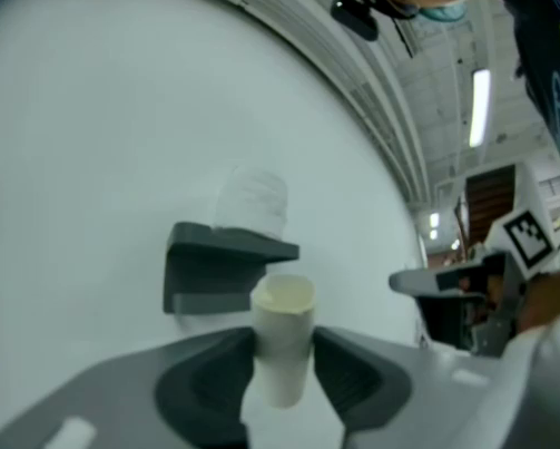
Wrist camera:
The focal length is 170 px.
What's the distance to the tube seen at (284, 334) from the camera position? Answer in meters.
Depth: 0.08 m.
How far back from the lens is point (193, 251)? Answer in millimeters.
Somewhere near 183 mm.
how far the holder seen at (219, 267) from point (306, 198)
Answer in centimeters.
Close to 30 cm.
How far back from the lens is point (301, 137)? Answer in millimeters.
536 mm or so.
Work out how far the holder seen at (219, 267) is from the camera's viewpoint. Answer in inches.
That's 9 in.
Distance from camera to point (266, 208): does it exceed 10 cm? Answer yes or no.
yes
